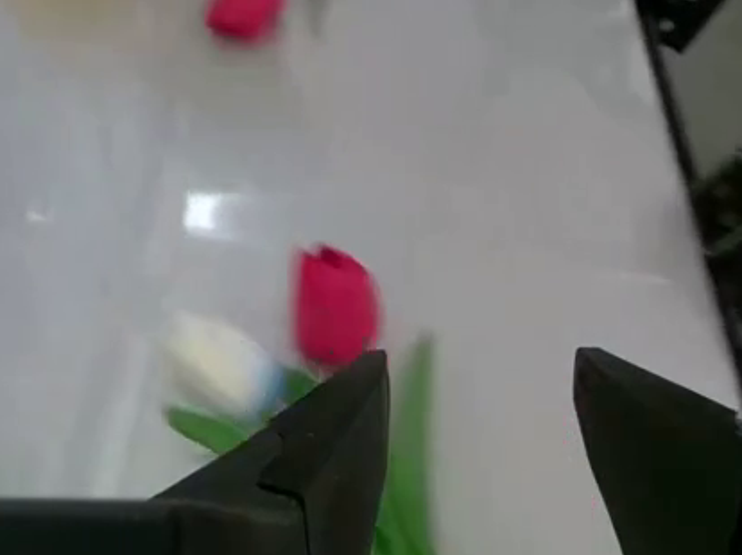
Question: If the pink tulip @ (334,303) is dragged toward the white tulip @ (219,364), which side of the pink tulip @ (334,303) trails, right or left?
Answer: right

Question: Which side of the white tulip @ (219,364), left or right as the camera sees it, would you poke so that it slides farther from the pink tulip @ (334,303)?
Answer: right

